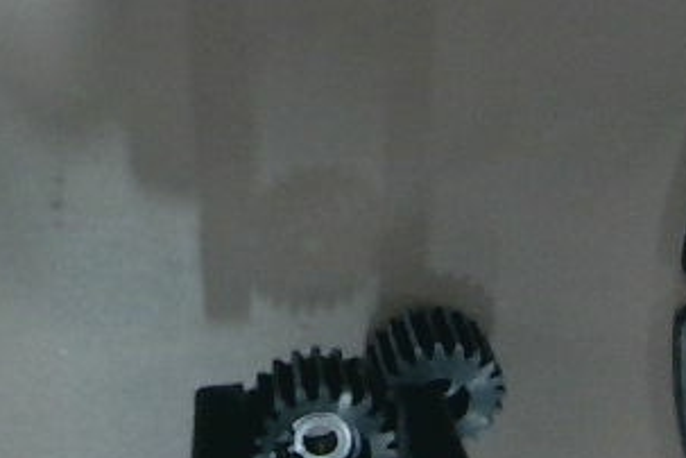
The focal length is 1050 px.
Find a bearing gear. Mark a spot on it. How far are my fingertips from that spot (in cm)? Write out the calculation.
Where the fingertips would meet: pixel (318, 451), depth: about 16.0 cm
Bearing gear: pixel (329, 420), depth: about 15.0 cm
Forward = object depth - fingertip depth = 15.0 - 16.0 = -1.0 cm
Right of the fingertips: about 0.1 cm
Down from the fingertips: about -0.8 cm
Distance = sqrt(forward^2 + right^2 + down^2) = sqrt((-1.0)^2 + 0.1^2 + (-0.8)^2) = 1.3 cm
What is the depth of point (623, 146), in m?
0.166
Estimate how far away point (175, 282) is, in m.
0.171
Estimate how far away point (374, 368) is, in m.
0.164
